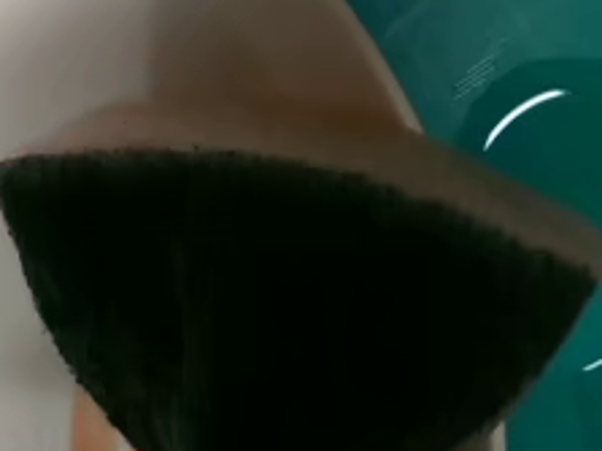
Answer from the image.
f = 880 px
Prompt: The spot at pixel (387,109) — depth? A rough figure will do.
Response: 11 cm.

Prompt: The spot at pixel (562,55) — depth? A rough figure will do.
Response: 11 cm.

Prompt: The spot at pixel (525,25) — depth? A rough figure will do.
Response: 11 cm.

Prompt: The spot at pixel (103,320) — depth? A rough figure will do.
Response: 8 cm.

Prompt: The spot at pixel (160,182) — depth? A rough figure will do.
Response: 8 cm.

